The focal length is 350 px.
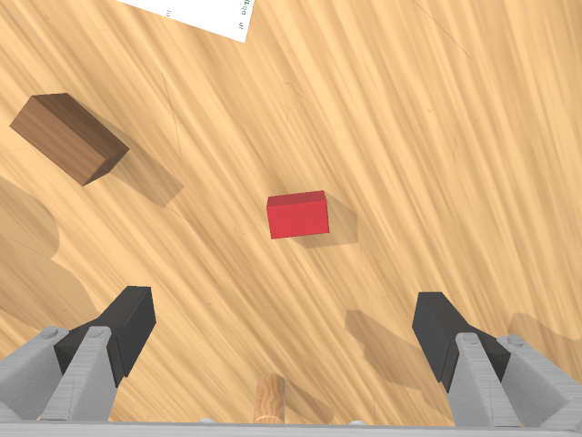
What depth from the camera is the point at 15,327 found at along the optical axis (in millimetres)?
274

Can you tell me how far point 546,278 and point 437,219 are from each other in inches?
3.91

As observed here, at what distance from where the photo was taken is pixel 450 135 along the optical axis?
219mm

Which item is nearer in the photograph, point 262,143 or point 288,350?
point 262,143

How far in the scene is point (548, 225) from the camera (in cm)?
24.3

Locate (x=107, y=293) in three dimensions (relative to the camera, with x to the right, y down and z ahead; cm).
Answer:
(-13.8, 5.6, 26.3)

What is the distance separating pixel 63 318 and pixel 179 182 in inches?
5.92

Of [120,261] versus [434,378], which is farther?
[434,378]

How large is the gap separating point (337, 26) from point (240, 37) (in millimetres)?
55

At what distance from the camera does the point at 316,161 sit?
22.5 cm

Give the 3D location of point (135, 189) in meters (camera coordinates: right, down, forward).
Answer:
(-0.103, -0.019, 0.232)

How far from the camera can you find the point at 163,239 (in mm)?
246

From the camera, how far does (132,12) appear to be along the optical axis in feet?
0.635

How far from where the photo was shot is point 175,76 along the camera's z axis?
0.675 feet

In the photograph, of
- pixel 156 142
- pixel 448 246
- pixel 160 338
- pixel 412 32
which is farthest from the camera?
pixel 160 338

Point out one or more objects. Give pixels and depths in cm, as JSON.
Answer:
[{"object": "cylinder", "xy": [270, 400], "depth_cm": 26.8}, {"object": "block", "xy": [297, 214], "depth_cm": 21.5}]

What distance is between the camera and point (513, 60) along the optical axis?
0.203 m

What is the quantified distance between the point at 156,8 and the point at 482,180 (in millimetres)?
223
